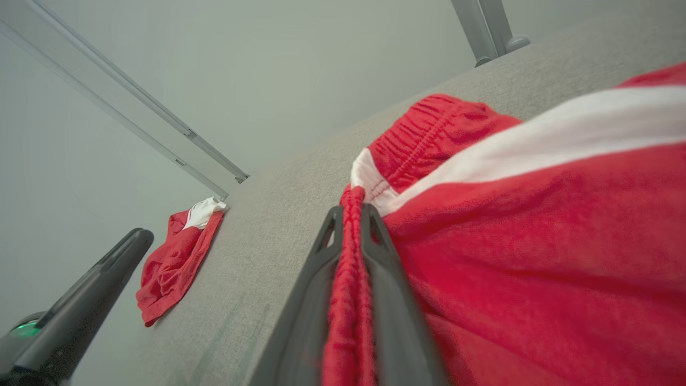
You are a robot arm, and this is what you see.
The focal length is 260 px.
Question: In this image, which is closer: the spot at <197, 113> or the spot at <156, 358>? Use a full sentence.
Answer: From the camera's viewpoint, the closer of the spot at <197, 113> and the spot at <156, 358> is the spot at <156, 358>.

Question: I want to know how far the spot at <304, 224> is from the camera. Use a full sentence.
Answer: Measured from the camera, the spot at <304, 224> is 26.6 centimetres away.

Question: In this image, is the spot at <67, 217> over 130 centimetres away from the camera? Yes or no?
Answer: No.

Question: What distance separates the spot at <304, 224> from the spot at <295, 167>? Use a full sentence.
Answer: Between the spot at <304, 224> and the spot at <295, 167>, the distance is 16.4 centimetres.

